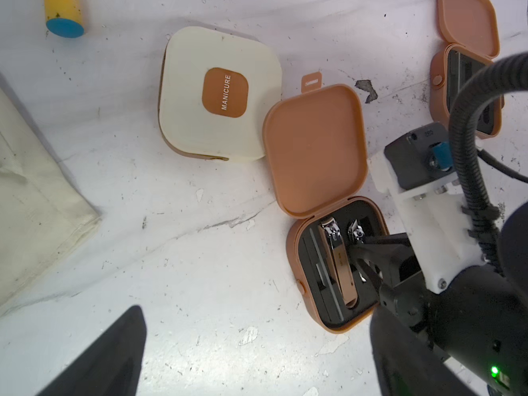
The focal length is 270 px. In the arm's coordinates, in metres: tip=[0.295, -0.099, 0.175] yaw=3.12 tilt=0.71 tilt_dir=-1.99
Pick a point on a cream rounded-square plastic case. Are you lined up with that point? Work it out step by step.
Cream rounded-square plastic case: pixel (221, 75)
Spot straight below the gripper: (206, 260)
Gap right in the image ≈ 0.004 m
Gap up in the image ≈ 0.153 m
Image right, in the arm's axes = (cos(yaw), sin(yaw)) = (cos(3.12), sin(3.12)) = (-1.000, 0.022)
Image up, in the arm's axes = (-sin(yaw), cos(yaw)) = (-0.022, -1.000)
Move = gap right × image right + gap up × image up = 0.004 × (-1.000, 0.022) + 0.153 × (-0.022, -1.000) = (-0.007, -0.153) m
New position = tip + move = (0.295, -0.099) + (-0.007, -0.153) = (0.288, -0.252) m
Distance to move = √((-0.007)² + (-0.153)²) = 0.153 m
Lined up (within 0.02 m)? 0.153 ≥ 0.02, so no
